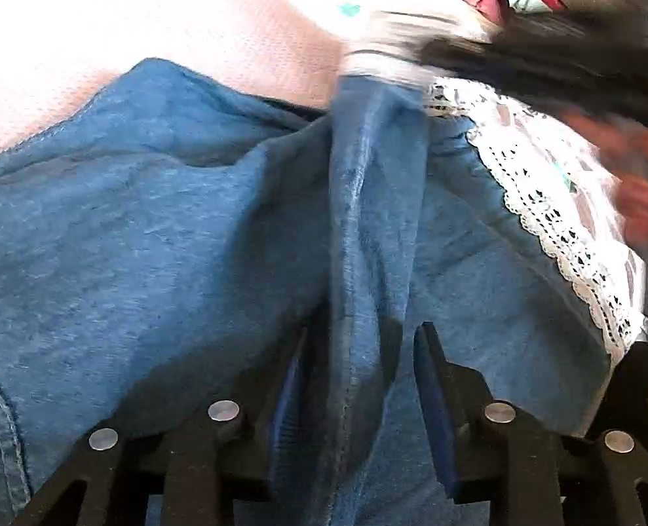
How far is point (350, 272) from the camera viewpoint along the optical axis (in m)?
0.122

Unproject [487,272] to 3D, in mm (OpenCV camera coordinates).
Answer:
(75, 5, 176)

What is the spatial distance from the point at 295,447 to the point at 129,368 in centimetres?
4.9

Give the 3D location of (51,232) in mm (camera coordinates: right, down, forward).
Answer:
(-78, -7, 96)

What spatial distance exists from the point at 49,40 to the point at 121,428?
20.8 cm

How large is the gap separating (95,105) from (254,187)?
0.238 feet

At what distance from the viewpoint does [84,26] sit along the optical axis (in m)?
0.180

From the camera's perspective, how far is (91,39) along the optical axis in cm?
17.8

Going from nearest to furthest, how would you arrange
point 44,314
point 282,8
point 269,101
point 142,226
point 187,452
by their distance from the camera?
point 187,452 < point 44,314 < point 142,226 < point 269,101 < point 282,8

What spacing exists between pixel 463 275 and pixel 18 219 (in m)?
0.169

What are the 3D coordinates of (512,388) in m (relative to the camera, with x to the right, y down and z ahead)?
(0.079, 0.055, 0.154)

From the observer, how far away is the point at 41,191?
0.323 ft

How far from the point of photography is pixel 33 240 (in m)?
0.093

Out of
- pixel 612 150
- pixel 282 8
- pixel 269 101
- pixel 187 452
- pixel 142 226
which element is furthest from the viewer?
pixel 282 8

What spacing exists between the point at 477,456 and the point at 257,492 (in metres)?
0.041

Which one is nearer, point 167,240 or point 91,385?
point 91,385

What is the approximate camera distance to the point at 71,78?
0.518 feet

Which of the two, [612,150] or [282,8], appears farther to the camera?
[282,8]

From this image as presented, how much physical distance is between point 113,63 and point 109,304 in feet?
0.497

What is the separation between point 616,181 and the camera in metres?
0.134

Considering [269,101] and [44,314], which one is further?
[269,101]

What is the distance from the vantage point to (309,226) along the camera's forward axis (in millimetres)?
143

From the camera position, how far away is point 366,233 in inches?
5.33
